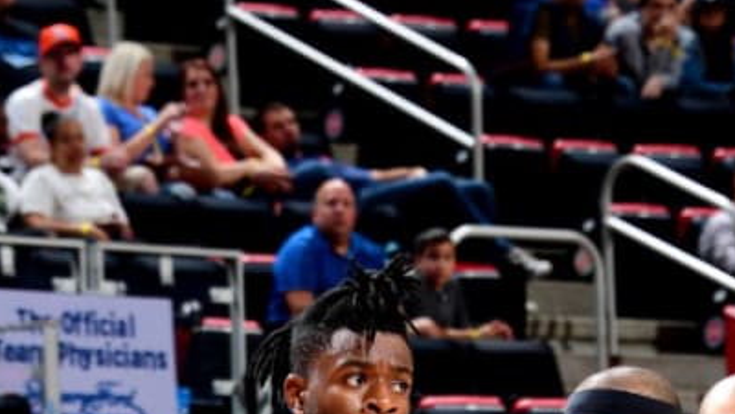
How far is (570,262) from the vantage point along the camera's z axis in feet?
45.4

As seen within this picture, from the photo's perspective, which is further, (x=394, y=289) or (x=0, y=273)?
(x=0, y=273)

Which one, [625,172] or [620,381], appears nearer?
[620,381]

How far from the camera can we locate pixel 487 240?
1300 cm

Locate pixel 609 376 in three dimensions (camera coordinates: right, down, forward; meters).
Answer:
(0.48, 0.33, 5.08)

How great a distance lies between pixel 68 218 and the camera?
1147 cm

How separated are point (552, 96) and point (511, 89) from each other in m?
0.24

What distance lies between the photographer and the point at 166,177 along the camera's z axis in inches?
496

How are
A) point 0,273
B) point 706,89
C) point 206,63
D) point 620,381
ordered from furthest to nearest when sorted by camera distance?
point 706,89 → point 206,63 → point 0,273 → point 620,381

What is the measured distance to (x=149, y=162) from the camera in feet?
41.1

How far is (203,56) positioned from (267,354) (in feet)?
29.7

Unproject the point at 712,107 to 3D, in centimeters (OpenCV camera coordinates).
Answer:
(198, -57, 1484)

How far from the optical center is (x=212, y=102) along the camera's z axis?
495 inches

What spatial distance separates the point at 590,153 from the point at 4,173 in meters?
3.52

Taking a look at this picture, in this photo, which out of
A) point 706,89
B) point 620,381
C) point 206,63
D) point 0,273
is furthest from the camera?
point 706,89

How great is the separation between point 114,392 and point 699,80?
5.67 metres

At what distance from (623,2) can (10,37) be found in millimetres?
4140

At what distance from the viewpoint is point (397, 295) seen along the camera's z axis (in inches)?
223

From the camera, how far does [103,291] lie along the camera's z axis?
35.6ft

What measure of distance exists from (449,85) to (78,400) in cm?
444

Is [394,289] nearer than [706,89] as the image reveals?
Yes

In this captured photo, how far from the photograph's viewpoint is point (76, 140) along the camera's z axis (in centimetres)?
1131

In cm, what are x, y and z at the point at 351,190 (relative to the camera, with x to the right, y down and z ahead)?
(-7, -8, 1222)
